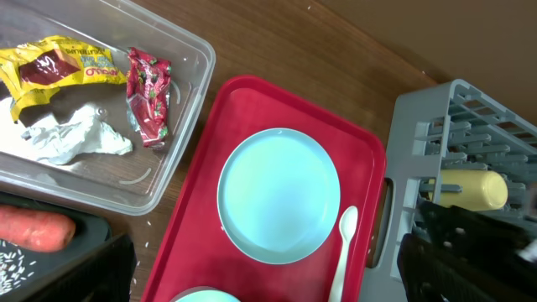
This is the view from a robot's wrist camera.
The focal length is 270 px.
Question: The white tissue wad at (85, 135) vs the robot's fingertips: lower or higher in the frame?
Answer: Higher.

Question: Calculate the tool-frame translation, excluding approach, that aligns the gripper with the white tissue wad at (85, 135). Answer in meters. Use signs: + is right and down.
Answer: (-0.198, 0.040)

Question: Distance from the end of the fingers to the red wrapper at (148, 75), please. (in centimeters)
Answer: 30.0

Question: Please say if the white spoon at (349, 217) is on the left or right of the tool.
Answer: right

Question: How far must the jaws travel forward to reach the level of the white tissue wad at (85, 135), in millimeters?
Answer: 198

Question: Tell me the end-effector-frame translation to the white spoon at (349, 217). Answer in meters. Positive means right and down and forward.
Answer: (0.125, 0.205, 0.263)

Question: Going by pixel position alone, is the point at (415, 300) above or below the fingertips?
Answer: Below.

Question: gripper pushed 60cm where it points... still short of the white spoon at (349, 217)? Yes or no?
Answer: No.

